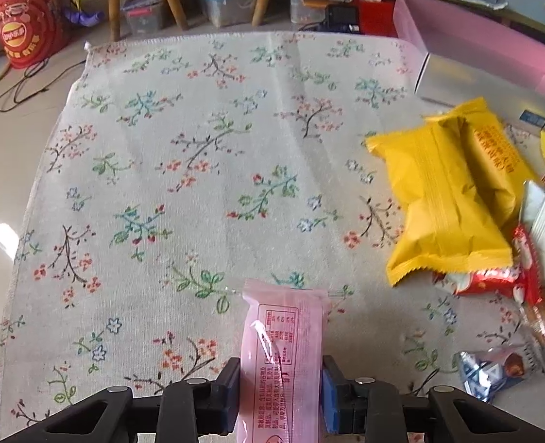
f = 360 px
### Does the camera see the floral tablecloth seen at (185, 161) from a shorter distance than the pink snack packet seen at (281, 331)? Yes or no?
no

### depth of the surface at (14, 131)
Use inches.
31.3 inches

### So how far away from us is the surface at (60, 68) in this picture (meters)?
0.934 meters

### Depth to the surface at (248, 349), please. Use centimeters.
13.4 centimeters

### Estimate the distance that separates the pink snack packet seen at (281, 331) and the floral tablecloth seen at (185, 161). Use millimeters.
159 millimeters

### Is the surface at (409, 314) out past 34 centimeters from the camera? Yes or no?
no

